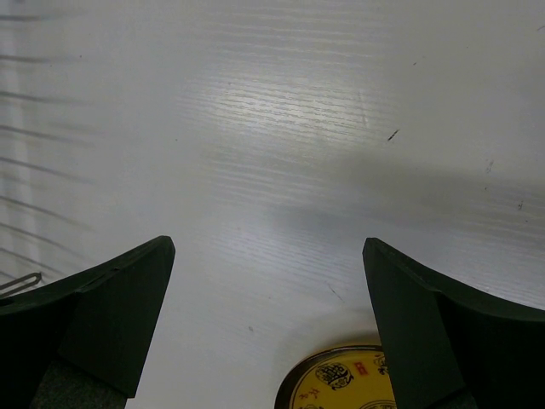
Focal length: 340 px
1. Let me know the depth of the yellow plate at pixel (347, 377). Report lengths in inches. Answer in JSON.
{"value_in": 8.2}
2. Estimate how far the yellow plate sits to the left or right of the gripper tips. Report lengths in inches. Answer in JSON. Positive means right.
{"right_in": 1.9}
